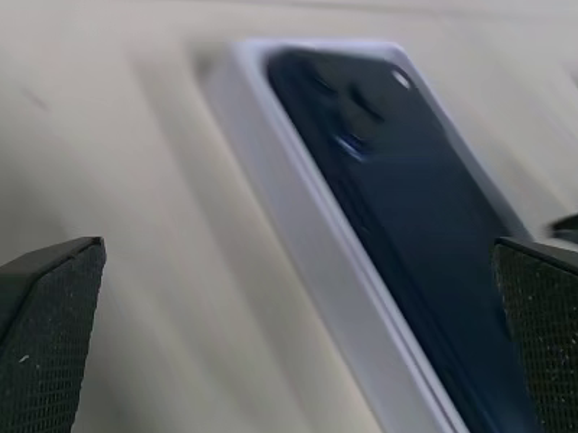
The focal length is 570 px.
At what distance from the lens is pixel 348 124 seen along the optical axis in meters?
0.178

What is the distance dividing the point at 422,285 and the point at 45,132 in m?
0.108

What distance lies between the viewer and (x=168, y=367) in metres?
0.126

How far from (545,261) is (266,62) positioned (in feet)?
0.372

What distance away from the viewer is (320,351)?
15.6 cm

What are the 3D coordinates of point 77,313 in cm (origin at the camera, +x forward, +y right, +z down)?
(8.6, -3.3, 1.5)

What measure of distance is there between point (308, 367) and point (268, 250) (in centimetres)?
3.5

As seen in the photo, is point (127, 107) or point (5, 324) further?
point (127, 107)

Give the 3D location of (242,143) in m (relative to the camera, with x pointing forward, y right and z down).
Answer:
(0.176, -0.015, -0.023)

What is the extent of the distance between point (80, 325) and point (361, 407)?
0.093 metres

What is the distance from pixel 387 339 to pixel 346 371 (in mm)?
17

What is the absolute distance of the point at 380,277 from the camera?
0.506 feet

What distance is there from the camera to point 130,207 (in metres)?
0.143

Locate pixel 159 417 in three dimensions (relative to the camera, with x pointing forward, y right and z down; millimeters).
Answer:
(118, -27, 43)

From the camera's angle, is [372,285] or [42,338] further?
[372,285]

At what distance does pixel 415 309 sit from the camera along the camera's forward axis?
15.4 cm

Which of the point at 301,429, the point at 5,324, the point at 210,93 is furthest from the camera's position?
the point at 210,93

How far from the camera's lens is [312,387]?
14.9 centimetres

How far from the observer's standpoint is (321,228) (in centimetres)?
15.8

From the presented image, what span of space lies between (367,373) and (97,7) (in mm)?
138

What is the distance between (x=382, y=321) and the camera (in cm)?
14.9

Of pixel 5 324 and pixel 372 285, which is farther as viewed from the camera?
pixel 372 285

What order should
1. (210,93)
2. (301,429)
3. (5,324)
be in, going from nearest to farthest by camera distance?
(5,324) → (301,429) → (210,93)
